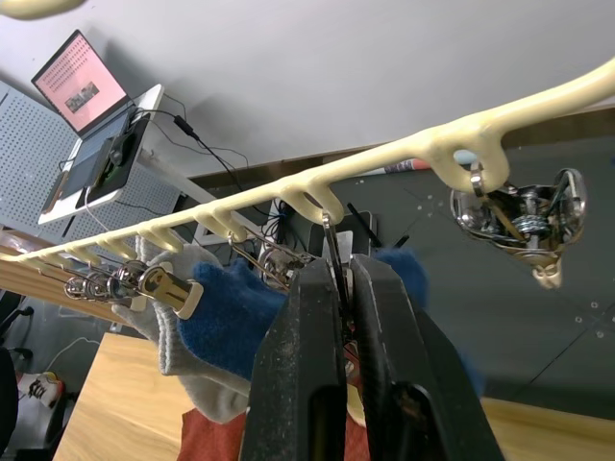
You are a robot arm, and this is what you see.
Looking through the camera, the spot at (94, 81) is about 1.18 m away.
The distance between the lens and the spot at (47, 60) is 1.26 m.
Taking depth into account, the spot at (45, 75) and the spot at (310, 171) are 1.51 m apart.
Relative to the camera, the spot at (310, 171) sits at a depth of 0.10 m.
Comparing how far the spot at (334, 311) and the spot at (12, 136) are from the camera, the nearer is the spot at (334, 311).
